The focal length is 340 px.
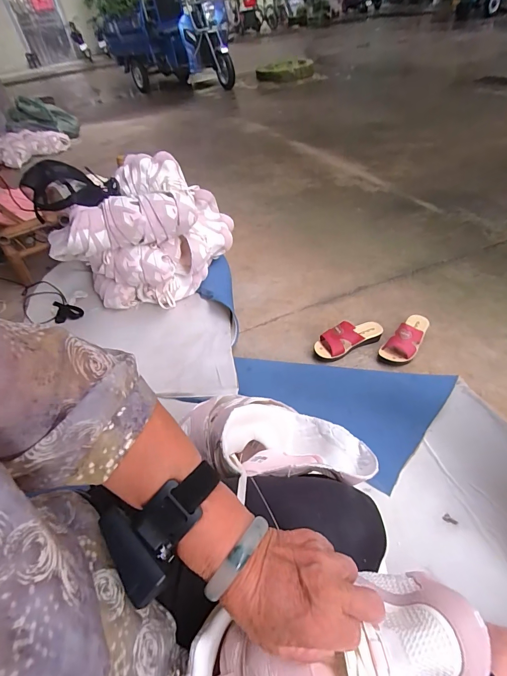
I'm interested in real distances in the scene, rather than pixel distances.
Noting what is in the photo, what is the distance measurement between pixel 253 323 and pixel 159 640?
93.1cm

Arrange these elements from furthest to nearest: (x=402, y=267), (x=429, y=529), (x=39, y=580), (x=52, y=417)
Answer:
(x=402, y=267)
(x=429, y=529)
(x=52, y=417)
(x=39, y=580)

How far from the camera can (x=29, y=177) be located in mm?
1018

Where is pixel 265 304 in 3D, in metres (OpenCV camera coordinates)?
(0.042, -0.121, 1.223)

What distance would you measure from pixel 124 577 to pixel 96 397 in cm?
13.7

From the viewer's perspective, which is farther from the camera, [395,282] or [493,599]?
[395,282]

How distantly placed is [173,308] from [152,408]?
0.955m

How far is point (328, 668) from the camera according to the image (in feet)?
0.844

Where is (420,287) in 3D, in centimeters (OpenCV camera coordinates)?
(60.0, -18.0, 123.8)

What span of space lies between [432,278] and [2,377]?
137.2cm

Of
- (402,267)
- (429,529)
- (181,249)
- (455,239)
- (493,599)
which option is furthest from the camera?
(455,239)

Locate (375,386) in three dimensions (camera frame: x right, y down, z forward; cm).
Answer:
(29.8, 11.9, 84.0)

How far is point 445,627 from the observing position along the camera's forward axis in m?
0.263

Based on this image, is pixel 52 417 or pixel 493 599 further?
pixel 493 599

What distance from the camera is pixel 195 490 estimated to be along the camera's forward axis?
25.8 cm

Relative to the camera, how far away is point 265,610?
23.5 cm

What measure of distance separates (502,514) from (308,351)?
575 millimetres

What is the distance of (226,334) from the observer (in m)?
1.054

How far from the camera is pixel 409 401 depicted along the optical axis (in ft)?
2.649

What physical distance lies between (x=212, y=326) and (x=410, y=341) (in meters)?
0.581

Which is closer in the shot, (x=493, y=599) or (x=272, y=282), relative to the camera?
(x=493, y=599)

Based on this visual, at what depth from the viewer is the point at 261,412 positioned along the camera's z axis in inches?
21.27

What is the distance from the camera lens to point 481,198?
5.915ft
